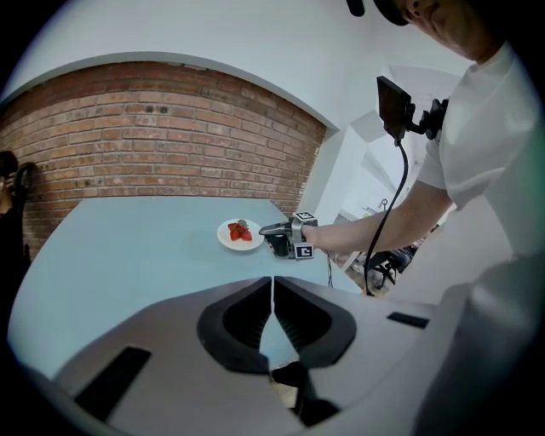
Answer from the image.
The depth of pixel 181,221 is 18.3 in.
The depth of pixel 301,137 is 32.2 in.
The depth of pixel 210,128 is 21.2 in.
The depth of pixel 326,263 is 19.8 in.
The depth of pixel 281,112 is 25.9 in.
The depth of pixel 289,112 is 26.6 in.
